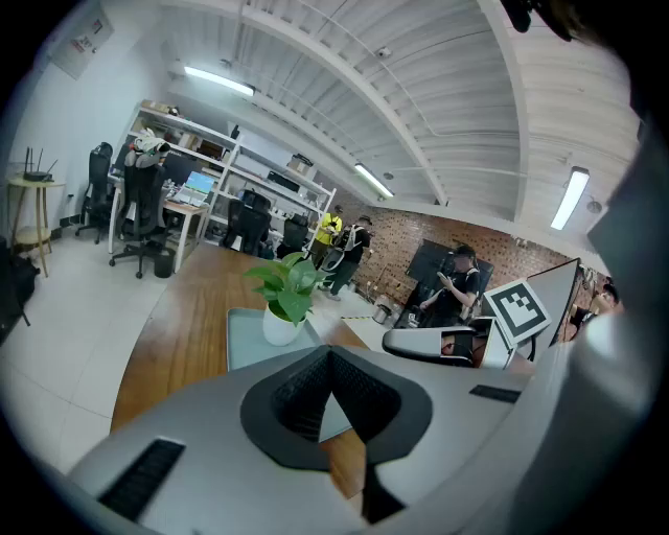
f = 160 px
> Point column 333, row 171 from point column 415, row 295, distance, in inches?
Somewhere around 132.2 inches.
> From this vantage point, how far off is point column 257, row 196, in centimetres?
Around 151.7 centimetres.
